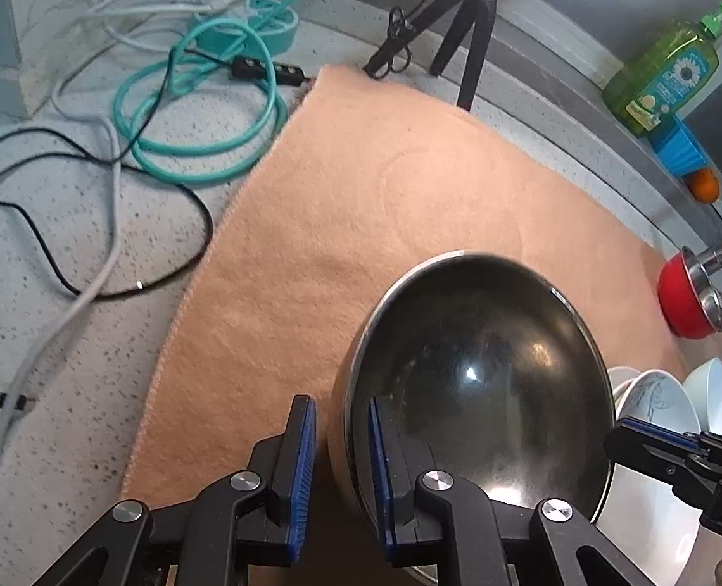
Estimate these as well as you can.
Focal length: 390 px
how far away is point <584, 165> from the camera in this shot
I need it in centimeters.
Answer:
About 48.2 cm from the camera.
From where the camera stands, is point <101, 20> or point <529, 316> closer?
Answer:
I'd say point <529, 316>.
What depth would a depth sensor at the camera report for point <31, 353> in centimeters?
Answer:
I'd say 14.1 cm.
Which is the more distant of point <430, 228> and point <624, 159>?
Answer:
That would be point <624, 159>.
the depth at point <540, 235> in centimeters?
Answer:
About 30.3 cm.
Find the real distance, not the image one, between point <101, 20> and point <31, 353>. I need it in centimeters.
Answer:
~31.9 cm
